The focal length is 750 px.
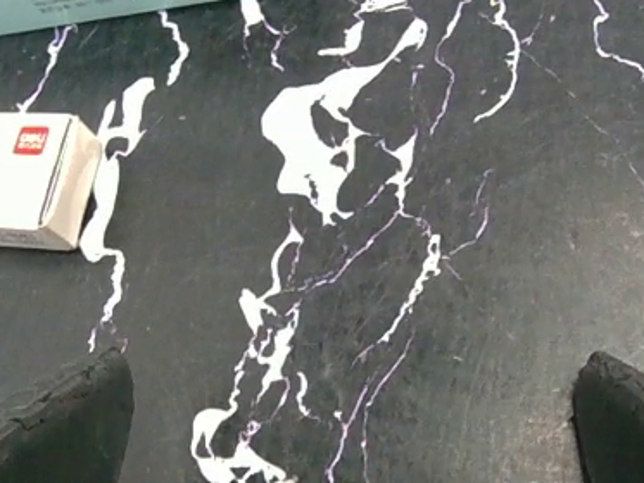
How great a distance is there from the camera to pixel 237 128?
0.631 feet

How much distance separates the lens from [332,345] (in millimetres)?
164

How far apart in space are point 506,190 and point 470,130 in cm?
1.8

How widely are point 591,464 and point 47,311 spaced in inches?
5.12

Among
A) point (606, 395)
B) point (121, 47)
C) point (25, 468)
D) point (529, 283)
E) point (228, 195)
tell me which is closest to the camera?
point (25, 468)

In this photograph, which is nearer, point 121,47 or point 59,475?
point 59,475

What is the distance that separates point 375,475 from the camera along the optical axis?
151 mm

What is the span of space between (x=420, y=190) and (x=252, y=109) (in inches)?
1.97

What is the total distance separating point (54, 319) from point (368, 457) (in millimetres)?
85

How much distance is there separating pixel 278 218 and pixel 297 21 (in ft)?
0.186

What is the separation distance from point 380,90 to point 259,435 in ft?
0.288

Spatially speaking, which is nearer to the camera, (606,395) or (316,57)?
(606,395)

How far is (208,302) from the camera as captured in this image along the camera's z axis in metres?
0.175

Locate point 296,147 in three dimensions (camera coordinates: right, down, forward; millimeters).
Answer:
(-6, -23, 186)

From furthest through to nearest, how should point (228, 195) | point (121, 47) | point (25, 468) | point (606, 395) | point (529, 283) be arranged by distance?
1. point (121, 47)
2. point (228, 195)
3. point (529, 283)
4. point (606, 395)
5. point (25, 468)

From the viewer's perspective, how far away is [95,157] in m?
0.196

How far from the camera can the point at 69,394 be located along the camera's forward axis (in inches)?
4.72

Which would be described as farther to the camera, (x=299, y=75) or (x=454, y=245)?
(x=299, y=75)

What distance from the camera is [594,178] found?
0.538 feet

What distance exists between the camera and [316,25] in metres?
0.199

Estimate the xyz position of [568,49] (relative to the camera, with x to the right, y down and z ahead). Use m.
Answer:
(0.059, -0.046, 0.178)

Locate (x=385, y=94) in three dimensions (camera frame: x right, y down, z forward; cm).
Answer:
(1.6, -3.6, 18.5)

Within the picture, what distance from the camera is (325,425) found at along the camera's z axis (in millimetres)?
158
